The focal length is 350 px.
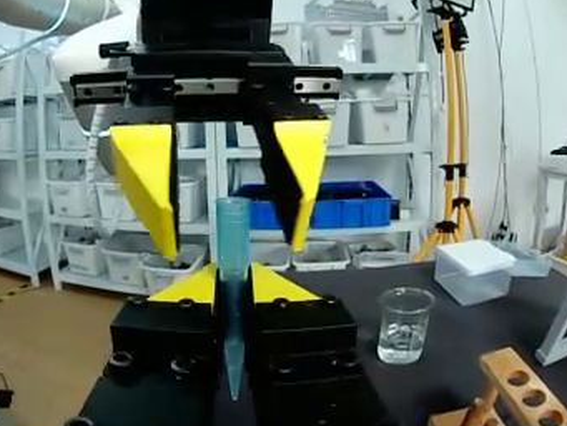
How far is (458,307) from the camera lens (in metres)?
0.507

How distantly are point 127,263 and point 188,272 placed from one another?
17.52 inches

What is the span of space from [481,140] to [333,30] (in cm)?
140.9

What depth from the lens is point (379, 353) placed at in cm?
41.2

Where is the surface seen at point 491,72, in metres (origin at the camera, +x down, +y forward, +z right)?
(-0.933, 2.133, 1.595)

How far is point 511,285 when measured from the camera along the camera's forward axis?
530 mm

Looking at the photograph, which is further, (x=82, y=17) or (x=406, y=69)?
(x=406, y=69)

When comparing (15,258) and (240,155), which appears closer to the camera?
(240,155)

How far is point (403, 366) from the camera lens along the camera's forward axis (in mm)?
388

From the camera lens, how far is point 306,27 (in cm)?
167.7

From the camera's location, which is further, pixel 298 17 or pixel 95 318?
pixel 298 17

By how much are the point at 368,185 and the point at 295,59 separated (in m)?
0.947

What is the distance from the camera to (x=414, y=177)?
2.173 meters

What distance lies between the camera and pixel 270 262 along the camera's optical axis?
2115 millimetres

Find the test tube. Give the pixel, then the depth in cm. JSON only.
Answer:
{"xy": [230, 233], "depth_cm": 11.4}

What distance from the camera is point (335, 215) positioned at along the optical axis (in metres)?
1.773

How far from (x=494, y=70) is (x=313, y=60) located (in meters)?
1.504

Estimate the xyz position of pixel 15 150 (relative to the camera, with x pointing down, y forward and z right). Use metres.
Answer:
(-0.343, 1.879, -1.834)
